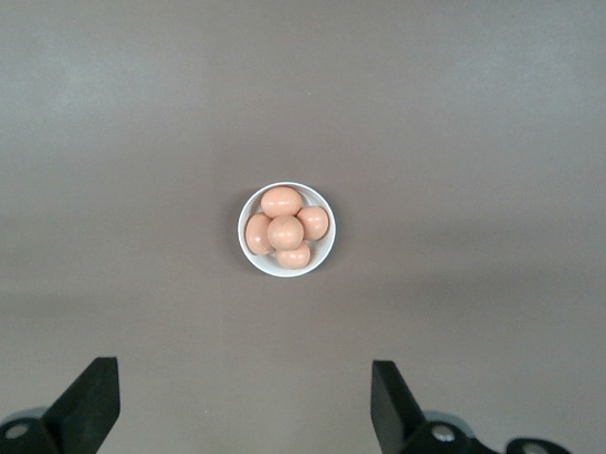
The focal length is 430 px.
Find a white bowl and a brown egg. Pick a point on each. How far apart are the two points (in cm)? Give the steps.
White bowl: pixel (320, 247), depth ≈ 54.4 cm
Brown egg: pixel (286, 232), depth ≈ 50.6 cm
Offset across the image ≈ 4.9 cm
Depth offset = 54.4 - 50.6 = 3.8 cm
Total distance = sqrt(offset across the image^2 + depth offset^2) = sqrt(4.9^2 + 3.8^2) = 6.2 cm
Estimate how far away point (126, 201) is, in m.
0.570
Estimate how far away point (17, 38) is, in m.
0.532
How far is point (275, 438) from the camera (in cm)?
63.2
